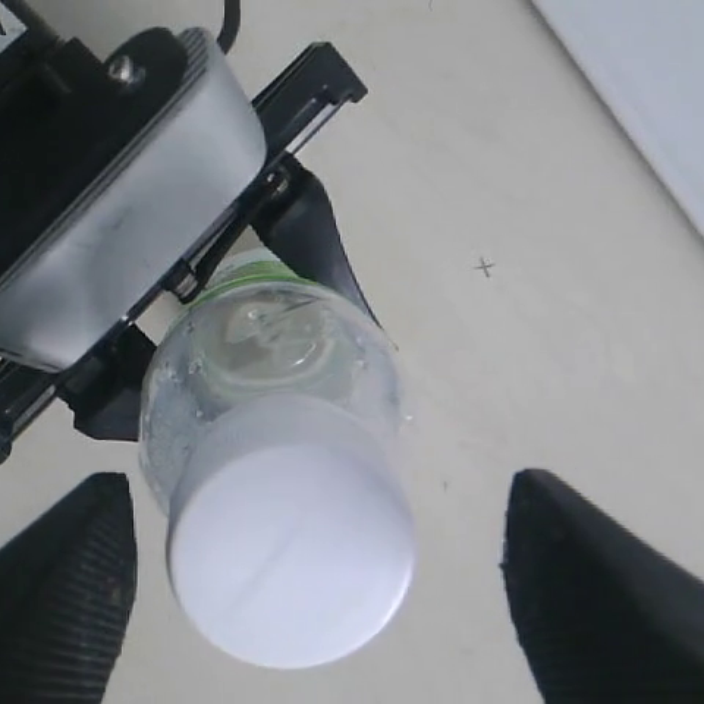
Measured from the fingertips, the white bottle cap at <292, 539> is 0.007 m away.
